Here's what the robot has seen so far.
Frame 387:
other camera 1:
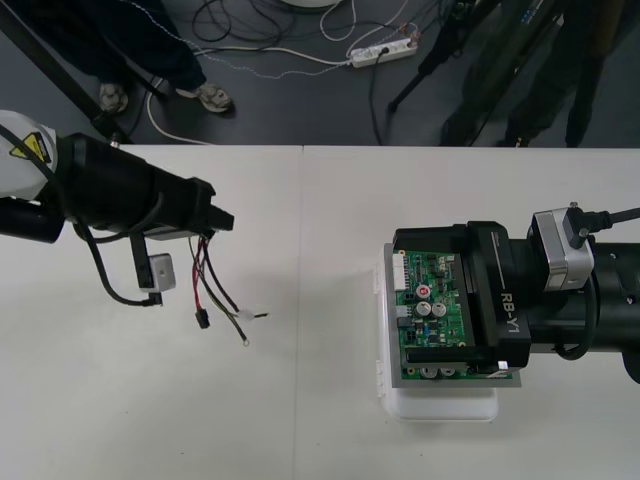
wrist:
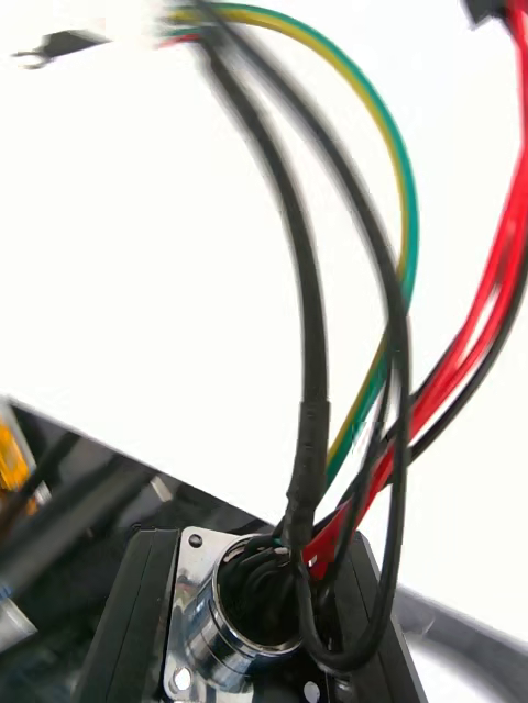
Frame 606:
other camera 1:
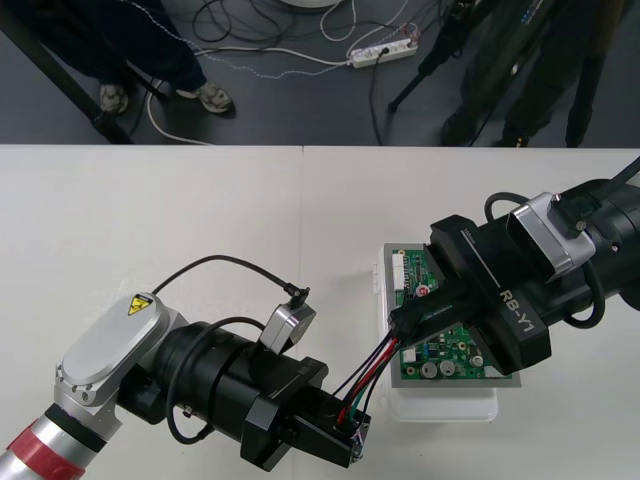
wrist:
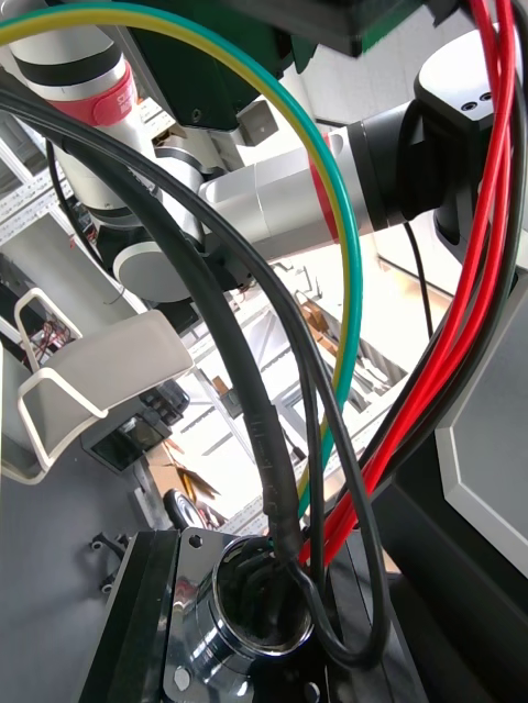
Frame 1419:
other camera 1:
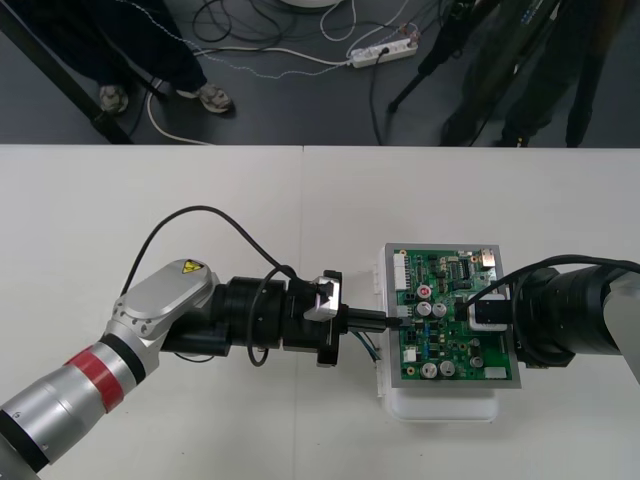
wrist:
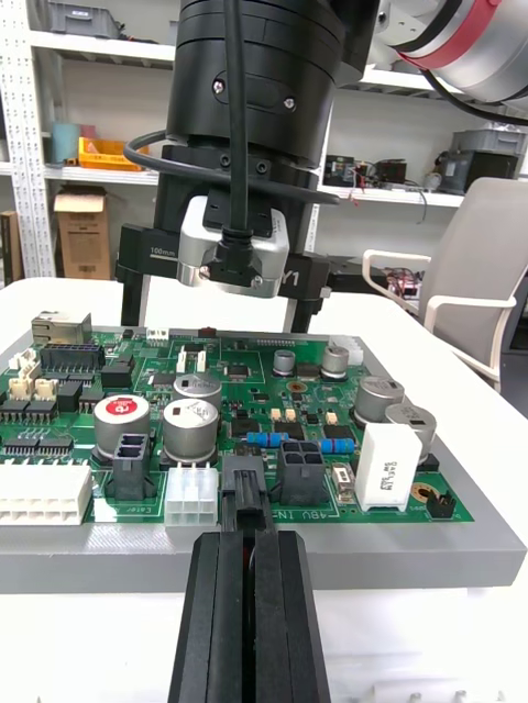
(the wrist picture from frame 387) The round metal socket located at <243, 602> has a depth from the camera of 0.085 m.
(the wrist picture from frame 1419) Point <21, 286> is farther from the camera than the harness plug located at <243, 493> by 0.650 m.
